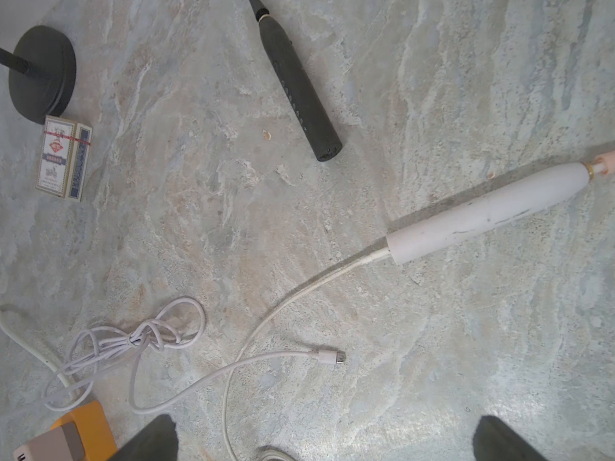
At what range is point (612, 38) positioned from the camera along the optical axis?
21.0 cm

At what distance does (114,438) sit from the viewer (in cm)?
36.8

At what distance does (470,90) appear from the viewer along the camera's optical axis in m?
0.242

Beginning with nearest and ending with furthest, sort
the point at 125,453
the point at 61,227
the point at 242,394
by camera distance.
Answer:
the point at 125,453
the point at 242,394
the point at 61,227

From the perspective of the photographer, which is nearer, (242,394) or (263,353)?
(263,353)

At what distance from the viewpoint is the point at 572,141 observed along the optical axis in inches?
8.40

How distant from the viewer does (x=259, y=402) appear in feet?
0.971

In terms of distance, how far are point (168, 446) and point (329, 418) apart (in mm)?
217

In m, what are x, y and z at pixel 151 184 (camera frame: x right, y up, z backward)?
(-0.179, 0.047, -0.369)

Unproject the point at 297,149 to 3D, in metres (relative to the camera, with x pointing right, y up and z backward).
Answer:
(-0.009, 0.070, -0.298)

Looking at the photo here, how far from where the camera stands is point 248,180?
31.7 centimetres

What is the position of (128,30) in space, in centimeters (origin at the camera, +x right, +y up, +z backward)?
(-21.4, 22.3, -39.9)

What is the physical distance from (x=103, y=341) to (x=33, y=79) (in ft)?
1.100

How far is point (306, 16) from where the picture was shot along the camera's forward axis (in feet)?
0.998

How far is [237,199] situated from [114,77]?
23.5cm

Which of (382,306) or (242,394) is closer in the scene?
(382,306)

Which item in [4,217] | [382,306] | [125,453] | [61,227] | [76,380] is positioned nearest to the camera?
[125,453]

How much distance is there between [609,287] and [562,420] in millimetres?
95

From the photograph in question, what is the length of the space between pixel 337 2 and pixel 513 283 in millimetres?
273

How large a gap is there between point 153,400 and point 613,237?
452 millimetres

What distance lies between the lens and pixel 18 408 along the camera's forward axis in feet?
1.450

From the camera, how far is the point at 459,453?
0.224 metres

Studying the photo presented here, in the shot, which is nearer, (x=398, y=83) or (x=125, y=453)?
(x=125, y=453)
